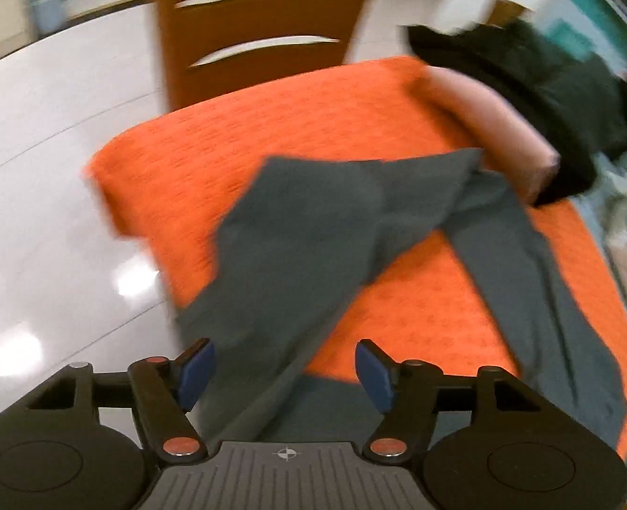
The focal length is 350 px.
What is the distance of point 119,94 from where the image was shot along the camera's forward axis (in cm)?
114.5

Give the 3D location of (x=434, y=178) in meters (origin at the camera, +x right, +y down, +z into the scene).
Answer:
(0.116, -0.073, 0.318)

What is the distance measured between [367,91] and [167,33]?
0.858 ft

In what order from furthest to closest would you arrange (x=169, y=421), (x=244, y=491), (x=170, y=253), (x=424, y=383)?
(x=170, y=253) > (x=424, y=383) > (x=169, y=421) > (x=244, y=491)

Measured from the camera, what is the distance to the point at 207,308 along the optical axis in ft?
0.773

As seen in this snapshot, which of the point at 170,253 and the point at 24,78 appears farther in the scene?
the point at 24,78

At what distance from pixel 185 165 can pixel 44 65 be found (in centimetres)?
158.4

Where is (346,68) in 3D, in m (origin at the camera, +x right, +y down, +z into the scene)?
(0.045, -0.235, 0.400)

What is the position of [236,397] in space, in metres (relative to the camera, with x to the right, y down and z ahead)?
(-0.050, 0.095, 0.218)

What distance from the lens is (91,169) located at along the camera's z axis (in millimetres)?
267

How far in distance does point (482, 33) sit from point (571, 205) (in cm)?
32.4

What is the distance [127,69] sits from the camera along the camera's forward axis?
1.205 m

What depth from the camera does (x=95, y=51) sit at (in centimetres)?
119.3

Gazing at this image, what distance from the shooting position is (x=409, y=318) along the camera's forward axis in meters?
0.294

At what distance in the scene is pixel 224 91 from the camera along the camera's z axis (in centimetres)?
52.9

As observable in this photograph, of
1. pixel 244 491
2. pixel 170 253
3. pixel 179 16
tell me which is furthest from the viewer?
pixel 179 16

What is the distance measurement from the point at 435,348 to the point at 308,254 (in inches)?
5.62

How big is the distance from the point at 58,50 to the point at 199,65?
55.97 inches

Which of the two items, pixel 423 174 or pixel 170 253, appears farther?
pixel 423 174

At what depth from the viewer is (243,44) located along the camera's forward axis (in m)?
0.488

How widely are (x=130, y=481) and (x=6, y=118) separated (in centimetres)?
161.8

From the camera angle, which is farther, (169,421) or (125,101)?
(125,101)

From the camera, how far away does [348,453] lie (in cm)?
5.5
